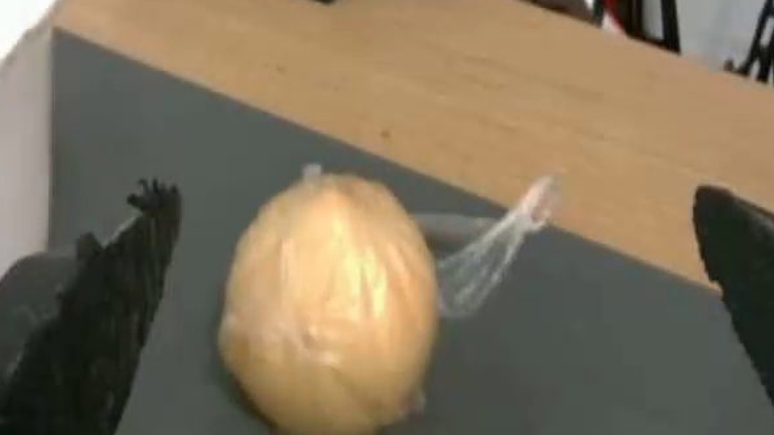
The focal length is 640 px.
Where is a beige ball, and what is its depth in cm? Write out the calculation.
Pixel: (330, 296)
Edge pixels: (228, 282), (435, 334)
Apparent size = sqrt((435 - 228)**2 + (334 - 282)**2) = 213 px
True size ~ 7.1 cm
Depth = focal length * true size / apparent size = 640 * 7.1 / 213 = 21.3 cm
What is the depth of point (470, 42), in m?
0.47
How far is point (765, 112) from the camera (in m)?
0.46
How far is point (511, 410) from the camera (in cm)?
24.6
